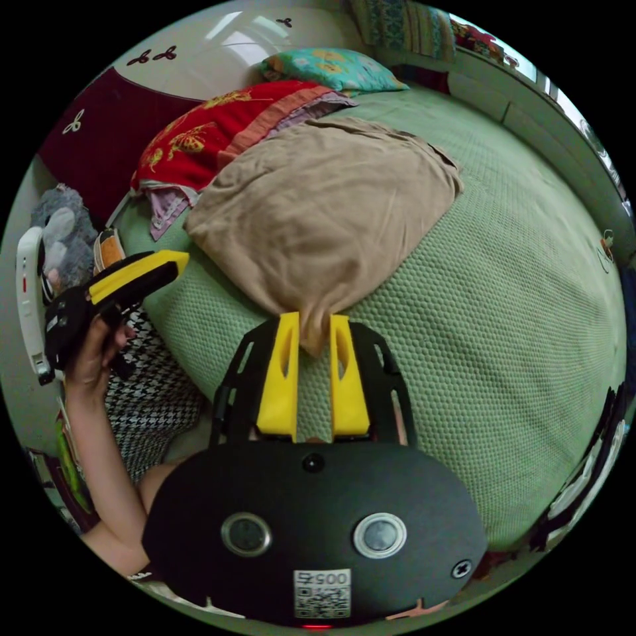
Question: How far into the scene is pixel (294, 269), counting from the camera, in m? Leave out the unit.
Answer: 0.161

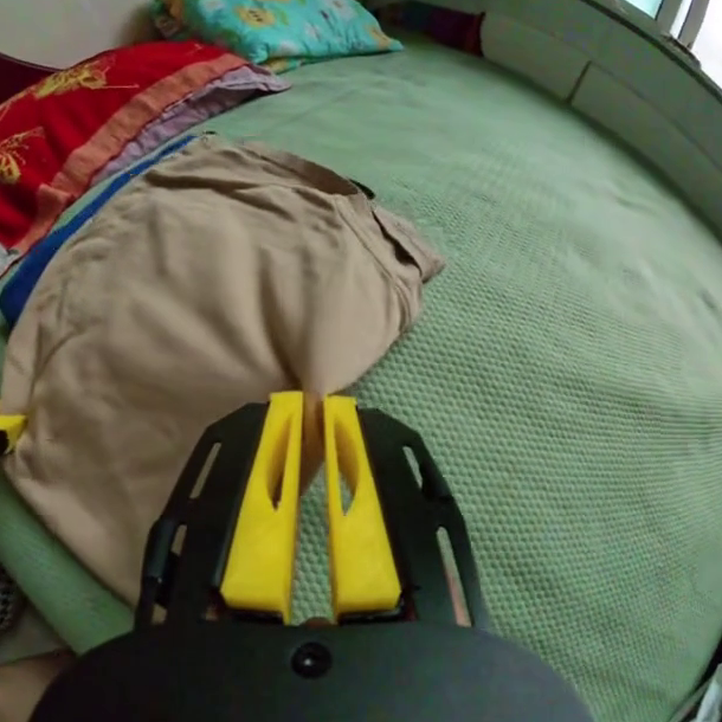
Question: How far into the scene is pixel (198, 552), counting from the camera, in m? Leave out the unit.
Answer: 0.057

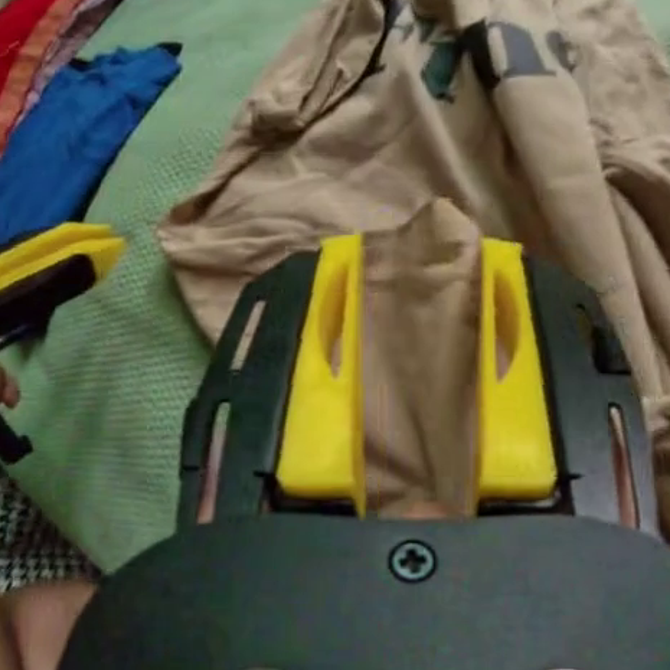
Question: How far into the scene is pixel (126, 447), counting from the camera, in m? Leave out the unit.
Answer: 0.254

